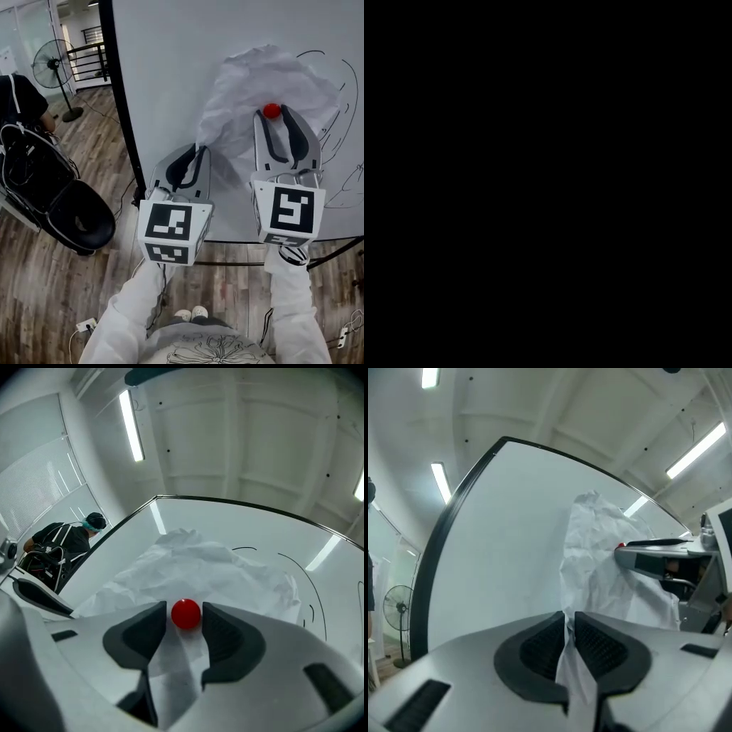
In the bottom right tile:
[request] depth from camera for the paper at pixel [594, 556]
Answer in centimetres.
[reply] approximately 14.8 cm
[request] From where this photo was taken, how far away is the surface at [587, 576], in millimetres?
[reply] approximately 137 mm
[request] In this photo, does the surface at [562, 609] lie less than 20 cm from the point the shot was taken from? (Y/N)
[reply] Y
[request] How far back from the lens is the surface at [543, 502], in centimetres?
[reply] approximately 17.5 cm
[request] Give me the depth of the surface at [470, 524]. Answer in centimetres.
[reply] approximately 13.0 cm
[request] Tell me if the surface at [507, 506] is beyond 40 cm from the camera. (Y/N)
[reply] N
